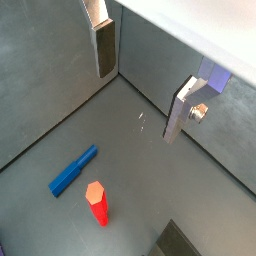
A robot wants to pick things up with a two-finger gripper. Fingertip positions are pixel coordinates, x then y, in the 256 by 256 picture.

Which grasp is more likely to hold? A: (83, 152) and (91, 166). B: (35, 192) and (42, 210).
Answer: A

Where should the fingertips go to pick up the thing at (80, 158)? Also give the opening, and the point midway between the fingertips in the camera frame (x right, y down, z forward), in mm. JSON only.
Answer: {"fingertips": [[64, 164], [84, 180]], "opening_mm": 50, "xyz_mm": [-98, 63, 303]}

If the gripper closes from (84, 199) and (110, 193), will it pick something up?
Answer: Yes

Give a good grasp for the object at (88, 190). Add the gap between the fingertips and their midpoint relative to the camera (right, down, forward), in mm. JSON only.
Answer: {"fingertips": [[82, 214], [113, 194]], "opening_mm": 45, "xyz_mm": [-36, 76, 212]}

